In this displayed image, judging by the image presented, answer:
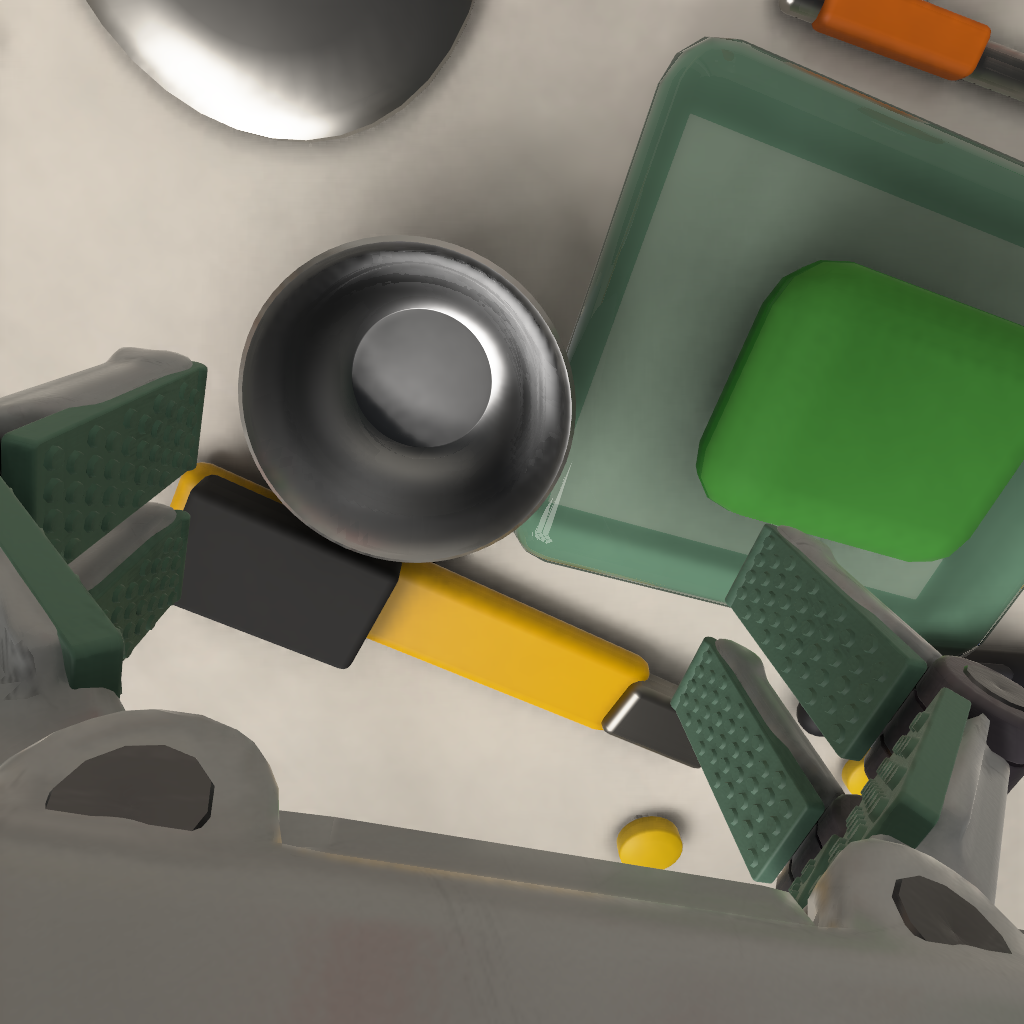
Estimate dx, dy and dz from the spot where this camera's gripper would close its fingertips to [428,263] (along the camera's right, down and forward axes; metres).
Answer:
(-0.018, -0.086, 0.059)

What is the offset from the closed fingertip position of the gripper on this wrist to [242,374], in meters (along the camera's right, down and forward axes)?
(-0.069, -0.049, 0.046)

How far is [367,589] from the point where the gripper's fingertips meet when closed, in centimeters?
11.6

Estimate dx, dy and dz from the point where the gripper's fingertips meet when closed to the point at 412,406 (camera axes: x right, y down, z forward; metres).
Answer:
(-0.030, -0.050, 0.103)

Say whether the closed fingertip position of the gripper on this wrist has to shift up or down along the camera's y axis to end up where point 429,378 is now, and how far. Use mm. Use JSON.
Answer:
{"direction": "up", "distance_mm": 59}

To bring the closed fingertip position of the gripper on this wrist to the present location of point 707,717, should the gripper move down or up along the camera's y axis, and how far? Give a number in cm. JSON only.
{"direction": "down", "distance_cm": 3.4}

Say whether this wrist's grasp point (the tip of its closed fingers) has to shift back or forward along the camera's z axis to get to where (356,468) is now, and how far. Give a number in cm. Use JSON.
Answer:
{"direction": "forward", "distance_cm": 9.8}

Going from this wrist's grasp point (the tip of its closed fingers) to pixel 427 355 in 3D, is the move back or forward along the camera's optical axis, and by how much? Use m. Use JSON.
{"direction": "forward", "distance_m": 0.095}

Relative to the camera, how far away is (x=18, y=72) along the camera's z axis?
187 mm

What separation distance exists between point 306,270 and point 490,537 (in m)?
0.10

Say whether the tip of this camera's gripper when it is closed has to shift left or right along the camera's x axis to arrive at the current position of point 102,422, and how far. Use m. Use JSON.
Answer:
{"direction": "left", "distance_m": 0.045}

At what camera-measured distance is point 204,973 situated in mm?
27

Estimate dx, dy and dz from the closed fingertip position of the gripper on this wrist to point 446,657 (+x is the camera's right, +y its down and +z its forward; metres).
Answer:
(-0.021, 0.055, 0.141)

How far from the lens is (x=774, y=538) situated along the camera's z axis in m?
0.12

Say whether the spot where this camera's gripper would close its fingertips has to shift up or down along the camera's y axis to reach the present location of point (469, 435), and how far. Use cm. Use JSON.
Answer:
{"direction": "up", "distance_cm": 3.9}

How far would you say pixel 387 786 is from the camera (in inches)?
12.70

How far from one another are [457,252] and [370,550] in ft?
0.32

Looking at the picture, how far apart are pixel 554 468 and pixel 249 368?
0.09 meters

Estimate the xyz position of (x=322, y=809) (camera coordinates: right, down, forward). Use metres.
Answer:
(-0.101, 0.159, 0.327)

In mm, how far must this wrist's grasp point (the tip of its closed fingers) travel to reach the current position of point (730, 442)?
117
